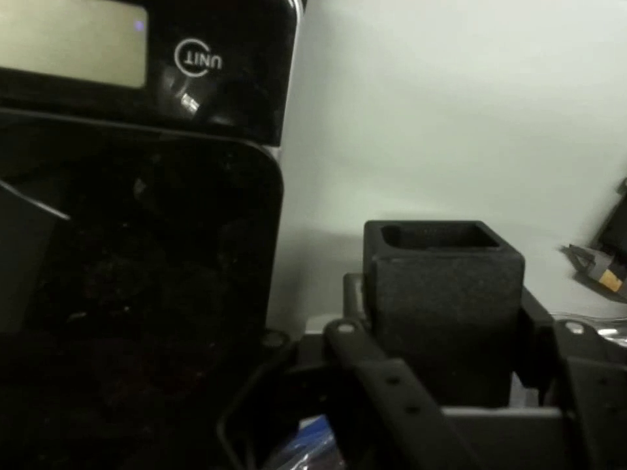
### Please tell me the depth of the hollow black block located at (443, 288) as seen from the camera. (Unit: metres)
approx. 0.134 m

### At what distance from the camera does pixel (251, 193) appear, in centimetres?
approx. 14.4 cm

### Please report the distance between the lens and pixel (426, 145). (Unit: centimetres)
approx. 19.6 cm

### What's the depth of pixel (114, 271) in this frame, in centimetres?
approx. 14.6 cm

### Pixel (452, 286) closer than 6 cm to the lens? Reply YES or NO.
NO

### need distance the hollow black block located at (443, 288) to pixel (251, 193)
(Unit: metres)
approx. 0.063 m

